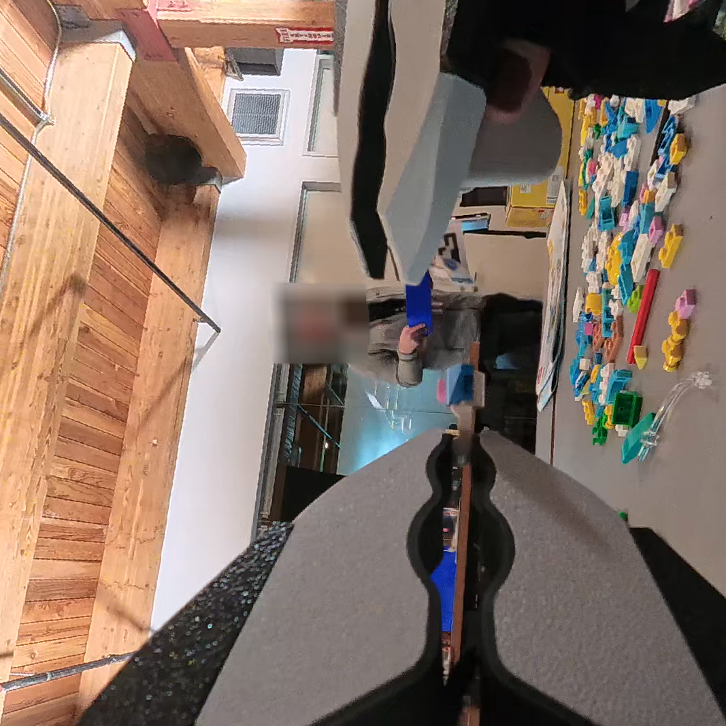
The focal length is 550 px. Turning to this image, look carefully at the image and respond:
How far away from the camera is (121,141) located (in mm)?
4617

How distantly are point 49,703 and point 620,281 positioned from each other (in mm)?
4502

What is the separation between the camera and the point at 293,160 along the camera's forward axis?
17.203ft

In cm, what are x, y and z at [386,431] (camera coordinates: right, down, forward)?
(20.4, 57.9, 430.3)

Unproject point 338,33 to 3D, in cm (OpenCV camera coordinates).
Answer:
(-0.5, -10.9, 22.2)

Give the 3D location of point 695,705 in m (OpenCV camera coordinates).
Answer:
(0.040, 0.041, 0.053)

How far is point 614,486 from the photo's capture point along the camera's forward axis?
0.928 ft

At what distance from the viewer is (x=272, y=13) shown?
3.933 metres

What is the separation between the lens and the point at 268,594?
0.079 meters

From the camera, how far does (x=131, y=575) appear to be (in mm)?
4038

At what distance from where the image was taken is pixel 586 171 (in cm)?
47.9

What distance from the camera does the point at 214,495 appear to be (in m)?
4.263

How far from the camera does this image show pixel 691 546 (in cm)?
16.7
